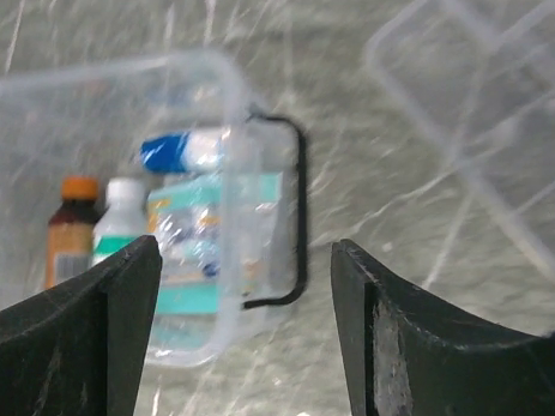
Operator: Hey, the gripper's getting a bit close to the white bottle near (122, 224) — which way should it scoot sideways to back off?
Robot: Right
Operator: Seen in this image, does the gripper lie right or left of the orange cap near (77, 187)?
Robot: Right
